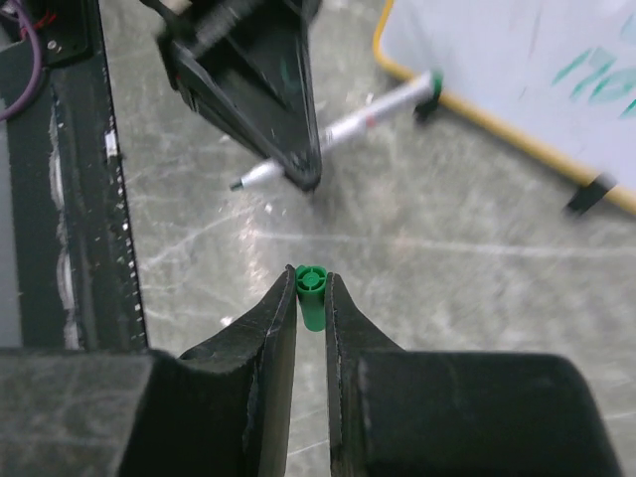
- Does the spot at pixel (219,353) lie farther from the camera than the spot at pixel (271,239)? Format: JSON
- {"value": false}
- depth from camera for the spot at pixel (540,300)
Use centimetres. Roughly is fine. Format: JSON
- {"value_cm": 31}
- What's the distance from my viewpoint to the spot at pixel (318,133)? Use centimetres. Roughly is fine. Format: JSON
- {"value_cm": 20}
